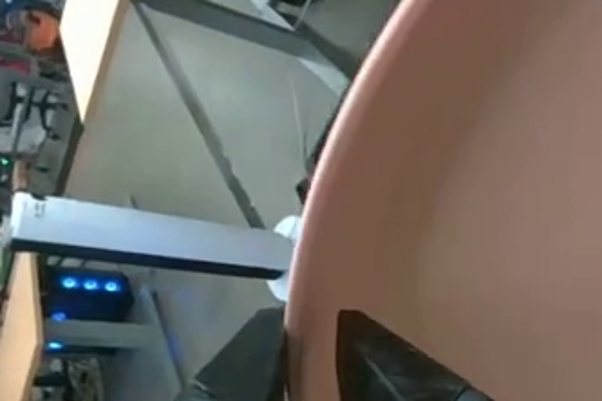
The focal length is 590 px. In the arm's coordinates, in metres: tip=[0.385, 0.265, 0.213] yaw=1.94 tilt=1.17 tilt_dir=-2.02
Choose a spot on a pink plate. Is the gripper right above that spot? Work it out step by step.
Pink plate: at (568, 214)
Spot straight below the gripper: (462, 354)
Error right in the picture ≈ 0.025 m
Error up in the picture ≈ 0.027 m
Picture right, in the arm's axes = (cos(yaw), sin(yaw)) = (cos(1.94), sin(1.94)) = (-0.361, 0.933)
Picture up, in the arm's axes = (-sin(yaw), cos(yaw)) = (-0.933, -0.361)
Move = error right × picture right + error up × picture up = 0.025 × (-0.361, 0.933) + 0.027 × (-0.933, -0.361) = (-0.034, 0.014) m
Target = tip + move = (0.385, 0.265) + (-0.034, 0.014) = (0.351, 0.279) m
Length of the move = √((-0.034)² + 0.014²) = 0.037 m
Lined up (within 0.02 m)? 0.037 ≥ 0.02, so no
